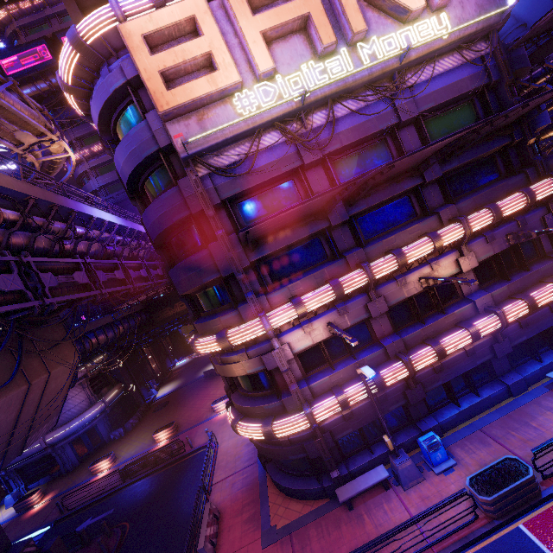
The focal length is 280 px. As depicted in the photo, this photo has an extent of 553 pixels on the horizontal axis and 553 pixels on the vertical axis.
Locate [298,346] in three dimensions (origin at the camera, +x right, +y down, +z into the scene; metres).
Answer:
(1.02, 3.26, 12.81)

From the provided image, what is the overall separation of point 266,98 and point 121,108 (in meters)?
6.75

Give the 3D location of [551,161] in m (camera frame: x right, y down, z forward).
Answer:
(13.74, -5.76, 13.80)

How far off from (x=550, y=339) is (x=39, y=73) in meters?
56.6

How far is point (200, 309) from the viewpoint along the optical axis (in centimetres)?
1530

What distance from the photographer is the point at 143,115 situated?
11.9 meters

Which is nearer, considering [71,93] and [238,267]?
[238,267]

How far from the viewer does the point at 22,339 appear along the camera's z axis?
1188 centimetres

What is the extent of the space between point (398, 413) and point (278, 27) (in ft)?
59.2

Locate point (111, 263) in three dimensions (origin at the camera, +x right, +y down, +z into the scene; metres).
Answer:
(-12.58, -1.02, 21.12)

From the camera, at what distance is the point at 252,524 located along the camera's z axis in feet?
44.9

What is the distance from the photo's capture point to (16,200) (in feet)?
40.3

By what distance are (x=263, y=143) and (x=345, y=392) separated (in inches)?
457

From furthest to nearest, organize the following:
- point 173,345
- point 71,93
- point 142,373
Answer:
point 173,345 > point 142,373 > point 71,93

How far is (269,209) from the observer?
13125 millimetres

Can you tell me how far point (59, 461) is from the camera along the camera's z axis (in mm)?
28750

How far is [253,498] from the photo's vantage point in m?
15.2

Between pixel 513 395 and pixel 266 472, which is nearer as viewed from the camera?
pixel 513 395

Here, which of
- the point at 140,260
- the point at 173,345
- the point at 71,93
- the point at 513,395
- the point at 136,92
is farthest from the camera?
the point at 173,345

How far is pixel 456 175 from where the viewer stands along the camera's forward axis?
46.0 ft

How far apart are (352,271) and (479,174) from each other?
870 cm

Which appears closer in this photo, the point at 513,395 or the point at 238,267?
the point at 238,267

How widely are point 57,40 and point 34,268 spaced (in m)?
38.5
